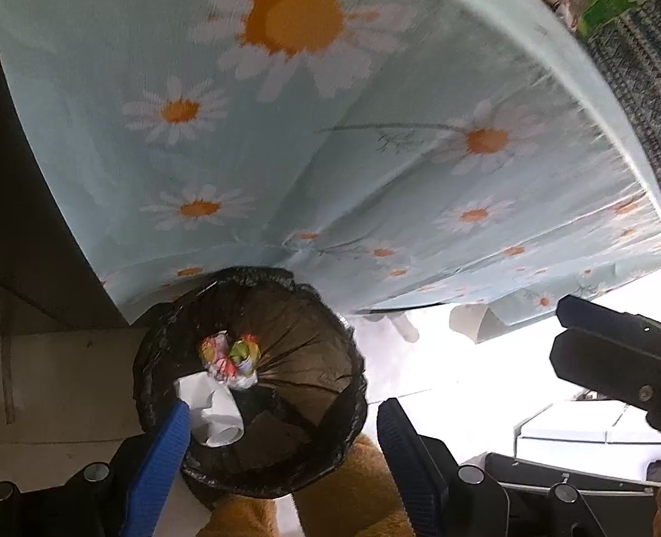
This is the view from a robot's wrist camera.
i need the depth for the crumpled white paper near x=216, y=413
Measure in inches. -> The crumpled white paper near x=216, y=413 sits about 14.8 inches away.
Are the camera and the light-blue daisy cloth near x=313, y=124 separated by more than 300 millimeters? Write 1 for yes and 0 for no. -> 0
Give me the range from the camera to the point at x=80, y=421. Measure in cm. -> Maybe 60.5 centimeters.
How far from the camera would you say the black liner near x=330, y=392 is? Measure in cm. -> About 42.6 centimeters.
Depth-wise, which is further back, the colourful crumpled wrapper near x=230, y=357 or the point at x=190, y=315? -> The farther one is the colourful crumpled wrapper near x=230, y=357.
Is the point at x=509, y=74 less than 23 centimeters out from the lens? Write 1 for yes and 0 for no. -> 1
